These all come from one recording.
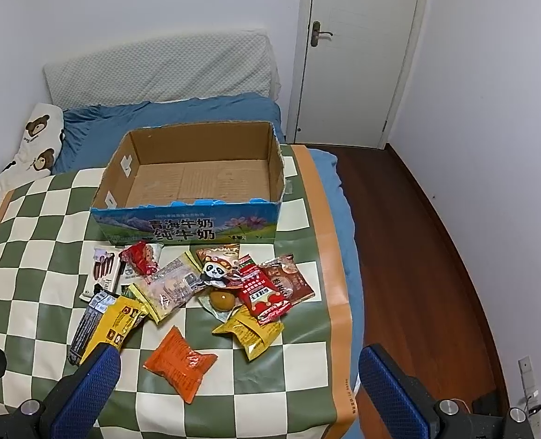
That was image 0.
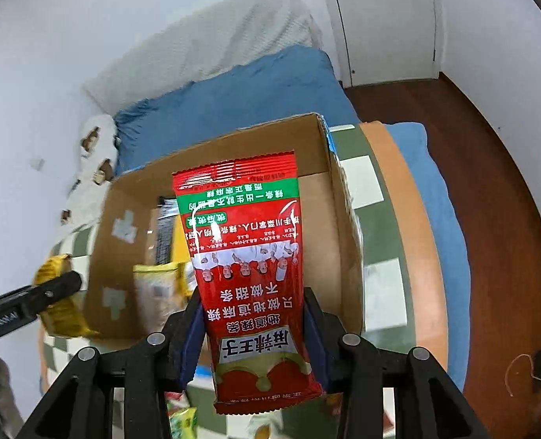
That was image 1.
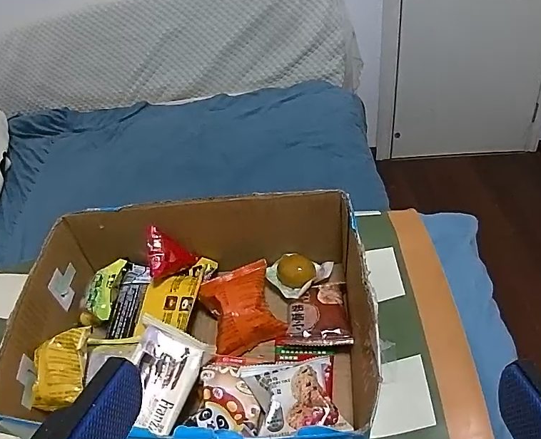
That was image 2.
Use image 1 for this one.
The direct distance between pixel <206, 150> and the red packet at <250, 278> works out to 0.230 m.
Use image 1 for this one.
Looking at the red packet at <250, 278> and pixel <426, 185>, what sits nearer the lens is the red packet at <250, 278>.
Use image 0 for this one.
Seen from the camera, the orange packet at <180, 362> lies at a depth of 0.378 m.
